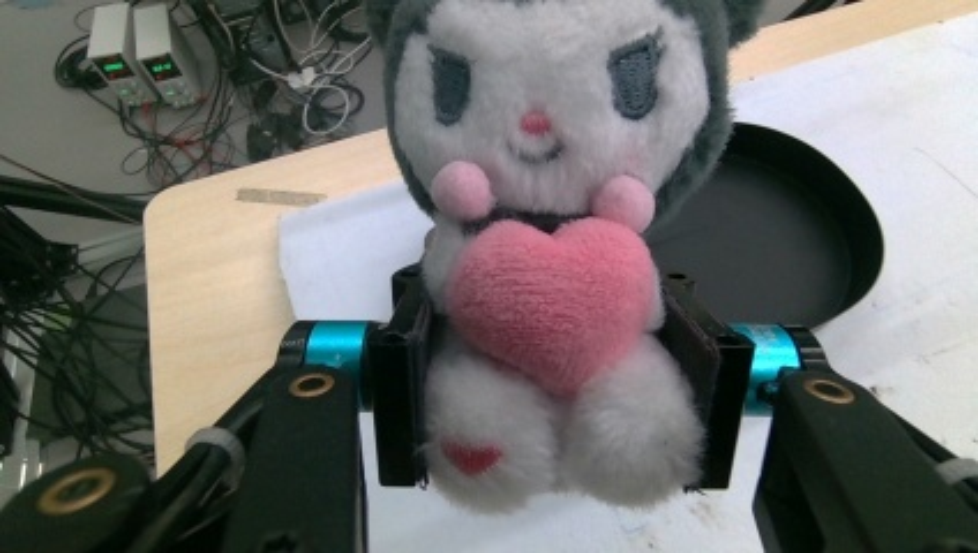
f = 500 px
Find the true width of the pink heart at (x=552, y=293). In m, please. Probably around 0.023m.
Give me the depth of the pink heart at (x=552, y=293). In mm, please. The depth is 56mm.
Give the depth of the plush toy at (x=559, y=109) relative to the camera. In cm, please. The camera is 6.3cm from the plush toy at (x=559, y=109).
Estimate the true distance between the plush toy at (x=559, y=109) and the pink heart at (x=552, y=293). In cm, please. Somewhere around 2.4cm.
